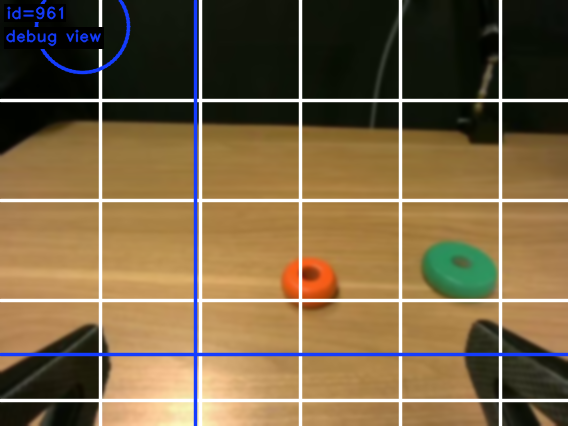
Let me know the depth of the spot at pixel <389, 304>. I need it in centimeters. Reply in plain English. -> It's about 29.6 cm away.
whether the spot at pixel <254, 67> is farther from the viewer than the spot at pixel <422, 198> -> Yes
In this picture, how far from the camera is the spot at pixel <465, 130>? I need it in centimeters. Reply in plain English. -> I'd estimate 58.2 cm.
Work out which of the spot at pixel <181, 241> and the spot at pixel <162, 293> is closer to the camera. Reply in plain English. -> I'd say the spot at pixel <162, 293>.
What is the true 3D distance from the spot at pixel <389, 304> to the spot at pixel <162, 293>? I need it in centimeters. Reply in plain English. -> That's roughly 18.0 cm.
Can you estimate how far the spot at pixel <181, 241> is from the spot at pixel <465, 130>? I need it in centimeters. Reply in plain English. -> They're about 46.6 cm apart.
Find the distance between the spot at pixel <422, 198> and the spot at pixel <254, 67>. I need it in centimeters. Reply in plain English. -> About 38.4 cm, straight-line.
